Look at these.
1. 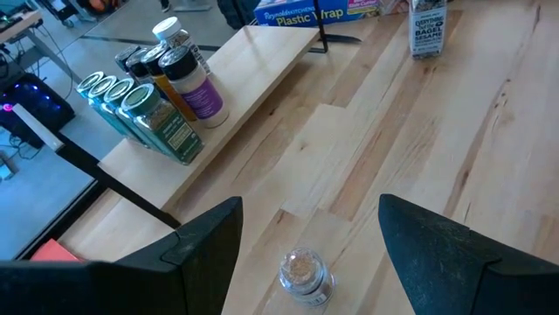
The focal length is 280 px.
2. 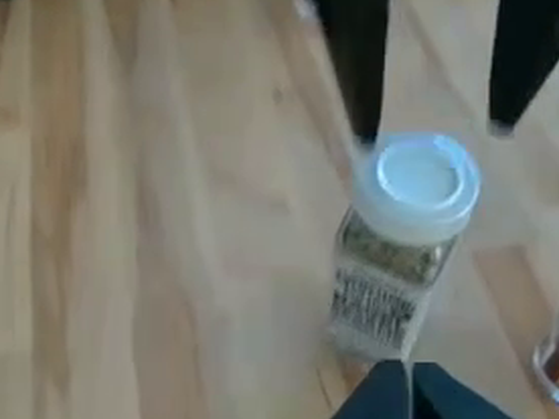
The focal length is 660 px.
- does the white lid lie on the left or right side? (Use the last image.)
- right
